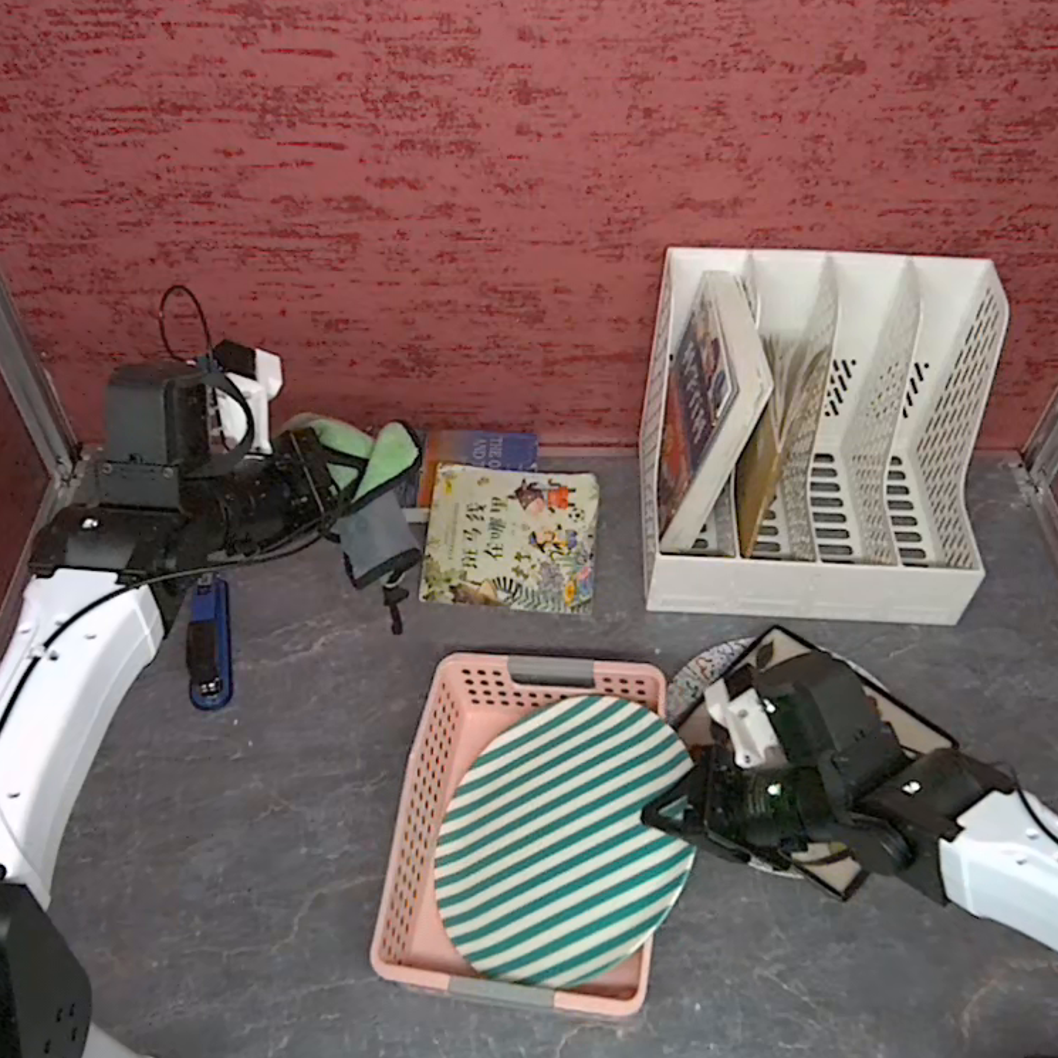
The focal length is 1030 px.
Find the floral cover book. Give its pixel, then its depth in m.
(497, 537), 1.130 m
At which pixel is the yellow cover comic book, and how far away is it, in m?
(781, 442), 0.921 m
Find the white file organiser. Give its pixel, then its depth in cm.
(818, 435), 104.7 cm
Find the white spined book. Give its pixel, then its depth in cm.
(723, 388), 95.1 cm
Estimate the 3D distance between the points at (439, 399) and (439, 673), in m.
0.39
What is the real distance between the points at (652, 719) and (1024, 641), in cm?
46.7
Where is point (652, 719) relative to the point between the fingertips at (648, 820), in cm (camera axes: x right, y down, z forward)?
1.0, -7.3, 4.8
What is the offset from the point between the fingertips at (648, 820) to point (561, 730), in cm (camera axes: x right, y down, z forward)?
-6.4, -5.4, 10.0
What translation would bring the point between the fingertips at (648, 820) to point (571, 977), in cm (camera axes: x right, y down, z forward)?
-6.5, 10.5, -5.2
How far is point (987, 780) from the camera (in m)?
0.61
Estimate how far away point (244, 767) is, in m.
0.97
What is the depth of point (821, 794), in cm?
65.3
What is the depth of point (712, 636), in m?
1.07
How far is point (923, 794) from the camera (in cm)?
61.1
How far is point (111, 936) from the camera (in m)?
0.87
